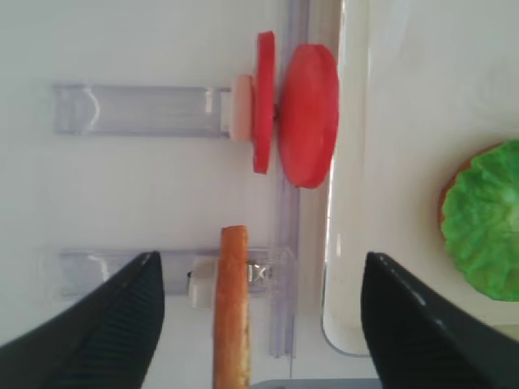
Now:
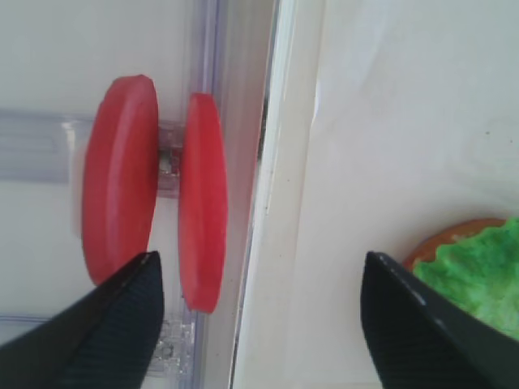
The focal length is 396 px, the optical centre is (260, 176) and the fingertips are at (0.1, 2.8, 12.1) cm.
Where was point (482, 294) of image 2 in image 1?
[512, 196]
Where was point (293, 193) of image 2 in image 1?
[357, 134]
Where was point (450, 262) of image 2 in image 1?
[483, 167]
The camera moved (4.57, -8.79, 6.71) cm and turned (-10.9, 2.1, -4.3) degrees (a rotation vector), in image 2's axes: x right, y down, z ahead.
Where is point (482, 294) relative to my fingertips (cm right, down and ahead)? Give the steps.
Same point in image 1: (512, 196)
Lens distortion: small
With the camera's turn undone = (512, 196) rotated by (10.9, -2.1, 4.3) degrees = (494, 139)
Shift in y = 139 - 294 = -155 px
Pixels from centre = 139 - 176 = -37 px
Depth = (focal length · move down - pixels from centre · move ahead) / shift = (396 · (-8.79) - (-37) · 6.71) / (-155) = (-3480.84 - (-248.27)) / (-155) = -3232.57 / (-155) = 20.9 cm
Right of the camera ≈ 11.6 cm
Down from the camera ≈ 6.1 cm
Offset = (right, down, depth) - fingertips = (11.6, 6.1, 20.9) - (0.1, 2.8, 12.1) = (11.5, 3.3, 8.8) cm
Between the fingers? no
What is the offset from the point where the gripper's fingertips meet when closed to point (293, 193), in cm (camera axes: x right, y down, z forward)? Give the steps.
Same point in image 1: (357, 134)
Lens distortion: small
With the camera's turn undone = (357, 134) rotated by (10.9, -2.1, 4.3) degrees = (351, 63)
Shift in y = 63 - 193 = -130 px
Pixels from centre = 63 - 176 = -113 px
Depth = (focal length · move down - pixels from centre · move ahead) / shift = (396 · (-8.79) - (-113) · 6.71) / (-130) = (-3480.84 - (-758.23)) / (-130) = -2722.61 / (-130) = 20.9 cm
Right of the camera = (x - centre x) · depth / focal length = (293 - 260) · 20.9 / 396 = 1.7 cm
Down from the camera = (y - centre y) · depth / focal length = (193 - 176) · 20.9 / 396 = 0.9 cm
Offset = (right, down, depth) - fingertips = (1.7, 0.9, 20.9) - (0.1, 2.8, 12.1) = (1.6, -1.9, 8.8) cm
Between the fingers? no
